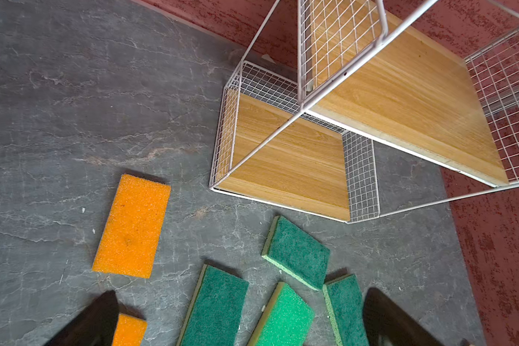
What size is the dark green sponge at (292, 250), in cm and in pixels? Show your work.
Actual span ≈ 12.0 cm
Edges: (268, 234), (325, 271)
Span in the image = sqrt((325 - 268)^2 + (271 - 234)^2) = 68 px
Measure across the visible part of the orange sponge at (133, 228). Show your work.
Actual span ≈ 6.6 cm
Edges: (107, 221), (159, 236)
Span in the image = sqrt((159 - 107)^2 + (236 - 221)^2) = 54 px
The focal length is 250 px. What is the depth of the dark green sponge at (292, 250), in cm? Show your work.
Depth = focal length * actual span / span in the image = 250 * 12.0 / 68 = 44.1 cm
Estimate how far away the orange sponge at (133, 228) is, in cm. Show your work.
Depth = focal length * actual span / span in the image = 250 * 6.6 / 54 = 30.6 cm
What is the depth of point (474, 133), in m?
0.306
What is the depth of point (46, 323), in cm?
27.4
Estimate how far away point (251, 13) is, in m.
0.504
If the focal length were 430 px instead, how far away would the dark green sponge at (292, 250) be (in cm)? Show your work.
Depth = focal length * actual span / span in the image = 430 * 12.0 / 68 = 75.9 cm
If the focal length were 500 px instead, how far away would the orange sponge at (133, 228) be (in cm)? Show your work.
Depth = focal length * actual span / span in the image = 500 * 6.6 / 54 = 61.1 cm
